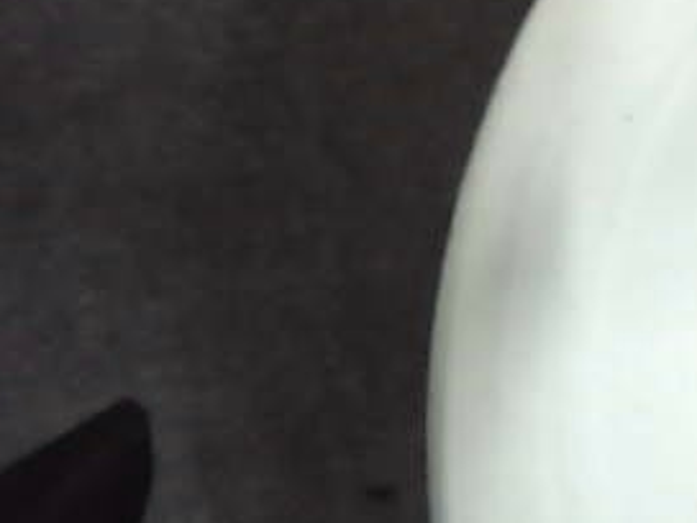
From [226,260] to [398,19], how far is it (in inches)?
1.52

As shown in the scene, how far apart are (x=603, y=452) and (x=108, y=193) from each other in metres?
0.072

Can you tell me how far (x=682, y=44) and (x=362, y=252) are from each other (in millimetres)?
50

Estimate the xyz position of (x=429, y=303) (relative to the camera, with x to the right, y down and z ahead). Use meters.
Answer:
(0.011, 0.006, 0.158)

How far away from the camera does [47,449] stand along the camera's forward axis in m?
0.117

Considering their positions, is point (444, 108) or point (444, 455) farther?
point (444, 108)

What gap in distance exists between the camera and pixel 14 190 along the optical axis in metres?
0.153

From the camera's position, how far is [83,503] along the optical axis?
0.115m

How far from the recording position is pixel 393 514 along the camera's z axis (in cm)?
15.9

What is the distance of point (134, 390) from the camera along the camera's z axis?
0.512ft

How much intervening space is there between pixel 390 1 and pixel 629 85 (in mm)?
34

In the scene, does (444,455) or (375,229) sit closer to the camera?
(444,455)

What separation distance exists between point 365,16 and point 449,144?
0.81 inches

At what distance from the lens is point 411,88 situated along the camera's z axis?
0.509 ft

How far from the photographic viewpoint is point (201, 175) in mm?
154

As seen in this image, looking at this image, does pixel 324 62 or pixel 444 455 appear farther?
pixel 324 62

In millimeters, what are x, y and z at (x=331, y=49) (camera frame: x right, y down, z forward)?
(-2, -28, 154)

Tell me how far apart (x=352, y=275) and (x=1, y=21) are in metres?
0.054

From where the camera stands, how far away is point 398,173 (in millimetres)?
156

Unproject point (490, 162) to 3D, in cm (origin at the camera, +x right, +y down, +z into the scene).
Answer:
(1.6, -1.1, 13.2)

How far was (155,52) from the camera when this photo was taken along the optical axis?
0.153 m
